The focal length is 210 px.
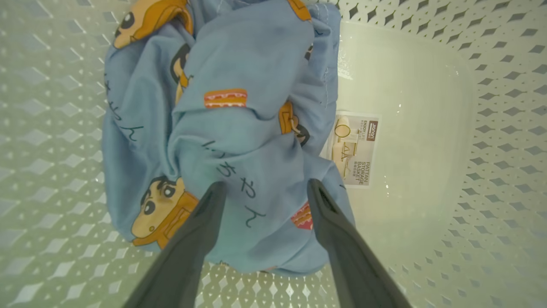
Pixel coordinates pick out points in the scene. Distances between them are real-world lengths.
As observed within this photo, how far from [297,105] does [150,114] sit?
0.077 m

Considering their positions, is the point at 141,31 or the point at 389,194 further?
the point at 389,194

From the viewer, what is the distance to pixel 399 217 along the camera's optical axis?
0.169 metres

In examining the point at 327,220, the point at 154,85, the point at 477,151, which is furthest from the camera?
the point at 477,151

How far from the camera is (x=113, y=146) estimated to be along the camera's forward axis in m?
0.116

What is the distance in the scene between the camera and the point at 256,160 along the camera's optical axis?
90 millimetres

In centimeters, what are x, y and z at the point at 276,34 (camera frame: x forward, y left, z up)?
(9.5, -0.3, 5.3)

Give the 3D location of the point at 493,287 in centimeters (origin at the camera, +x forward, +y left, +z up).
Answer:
(12.2, -14.1, -8.6)

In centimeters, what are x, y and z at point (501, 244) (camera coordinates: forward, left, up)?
(12.7, -15.1, -6.1)

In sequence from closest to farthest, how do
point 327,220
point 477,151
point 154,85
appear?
point 327,220, point 154,85, point 477,151

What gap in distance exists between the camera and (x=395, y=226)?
169 millimetres

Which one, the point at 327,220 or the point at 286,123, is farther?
the point at 286,123

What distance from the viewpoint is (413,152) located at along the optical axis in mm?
163

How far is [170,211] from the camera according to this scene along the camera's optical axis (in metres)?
0.122

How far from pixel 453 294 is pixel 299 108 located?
0.522 feet

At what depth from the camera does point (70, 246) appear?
0.310ft

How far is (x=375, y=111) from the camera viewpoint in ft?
0.513

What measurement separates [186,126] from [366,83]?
5.09 inches

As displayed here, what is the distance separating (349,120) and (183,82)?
4.58 inches

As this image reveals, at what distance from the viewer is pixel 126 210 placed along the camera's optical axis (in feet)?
0.401

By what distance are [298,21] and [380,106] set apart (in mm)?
94

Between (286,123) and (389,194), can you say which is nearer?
(286,123)

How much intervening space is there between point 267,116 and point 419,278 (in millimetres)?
163
